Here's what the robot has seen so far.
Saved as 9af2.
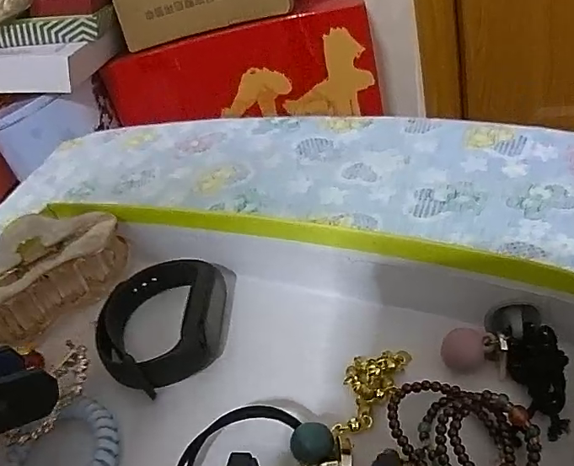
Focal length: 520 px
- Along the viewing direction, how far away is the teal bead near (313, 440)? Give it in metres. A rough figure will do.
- ~0.14m
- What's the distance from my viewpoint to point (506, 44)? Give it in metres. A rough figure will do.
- ~0.80m
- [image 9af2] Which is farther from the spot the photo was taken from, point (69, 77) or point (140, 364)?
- Point (69, 77)
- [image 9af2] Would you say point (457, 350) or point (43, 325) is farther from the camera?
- Point (43, 325)
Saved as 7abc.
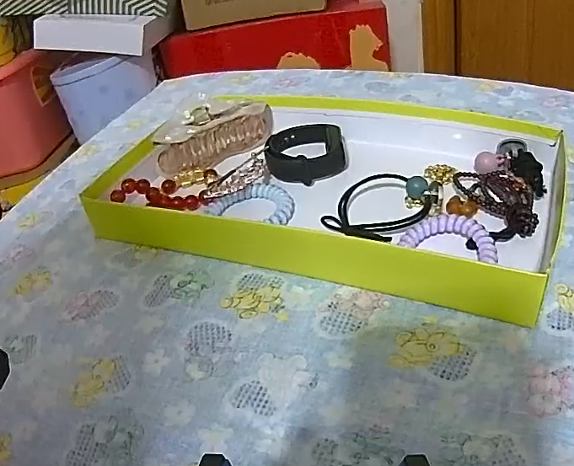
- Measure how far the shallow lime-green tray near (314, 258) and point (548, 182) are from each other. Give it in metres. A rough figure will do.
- ~0.16m
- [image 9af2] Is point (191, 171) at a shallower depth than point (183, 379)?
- No
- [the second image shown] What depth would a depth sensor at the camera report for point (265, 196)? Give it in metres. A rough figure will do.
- ~0.33m
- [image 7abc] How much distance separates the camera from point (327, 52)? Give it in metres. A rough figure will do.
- ~0.88m
